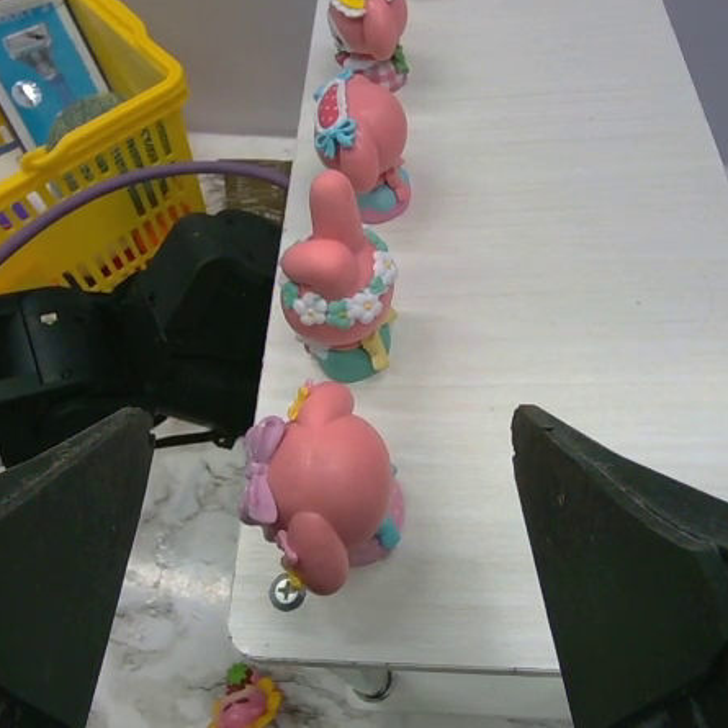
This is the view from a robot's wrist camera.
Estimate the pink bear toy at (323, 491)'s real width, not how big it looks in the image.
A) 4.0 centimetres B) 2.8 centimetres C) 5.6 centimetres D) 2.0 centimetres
A)
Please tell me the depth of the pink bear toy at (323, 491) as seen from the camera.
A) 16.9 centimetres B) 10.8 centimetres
A)
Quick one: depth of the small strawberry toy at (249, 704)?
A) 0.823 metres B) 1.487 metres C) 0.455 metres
C)
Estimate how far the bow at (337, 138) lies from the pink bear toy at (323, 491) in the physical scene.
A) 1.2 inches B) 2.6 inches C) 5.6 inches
C)
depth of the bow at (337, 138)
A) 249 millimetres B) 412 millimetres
A)
